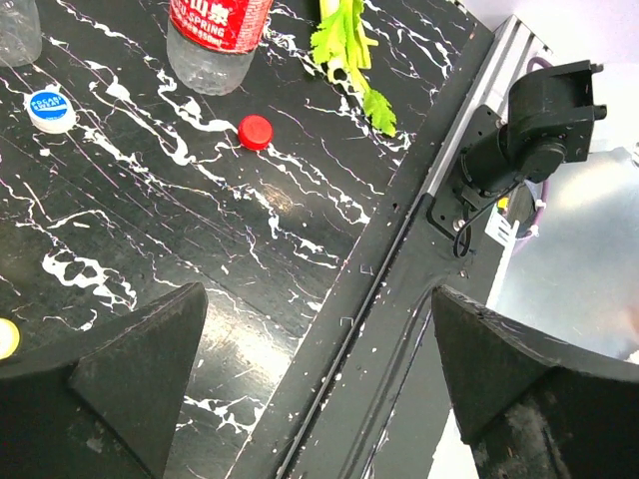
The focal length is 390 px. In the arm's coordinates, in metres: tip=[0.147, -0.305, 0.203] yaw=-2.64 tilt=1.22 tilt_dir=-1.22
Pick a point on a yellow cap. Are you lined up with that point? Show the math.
Yellow cap: pixel (5, 337)
Where the gripper would land if lowered straight down: (230, 335)
Offset right in the picture ≈ -0.149 m
Offset up in the picture ≈ -0.010 m
Picture right, in the arm's axes = (cos(yaw), sin(yaw)) = (cos(-2.64), sin(-2.64)) = (-0.877, -0.481)
Picture up, in the arm's axes = (-sin(yaw), cos(yaw)) = (0.481, -0.877)
Move = offset right * picture right + offset up * picture up = -0.149 * (-0.877, -0.481) + (-0.010) * (0.481, -0.877) = (0.126, 0.080) m
New position = tip + move = (0.147, -0.305) + (0.126, 0.080) = (0.273, -0.225) m
Distance to move = sqrt(0.126^2 + 0.080^2) = 0.149 m
Lined up (within 0.02 m)? 0.149 >= 0.02, so no
